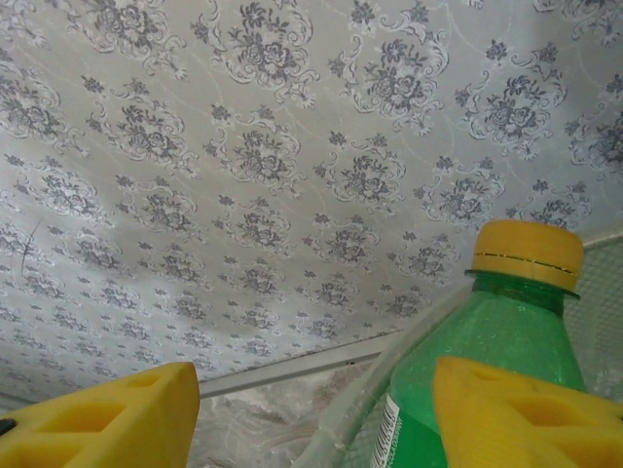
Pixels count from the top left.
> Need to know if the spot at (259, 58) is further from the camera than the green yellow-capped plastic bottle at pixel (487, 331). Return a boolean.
True
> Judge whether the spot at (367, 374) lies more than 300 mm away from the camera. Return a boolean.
False
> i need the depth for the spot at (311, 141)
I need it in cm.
Roughly 28.7 cm
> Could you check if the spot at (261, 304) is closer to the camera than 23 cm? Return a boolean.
False
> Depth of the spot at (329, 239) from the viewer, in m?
Roughly 0.369 m
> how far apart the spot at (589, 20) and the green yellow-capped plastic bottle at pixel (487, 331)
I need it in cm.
Roughly 21.9 cm
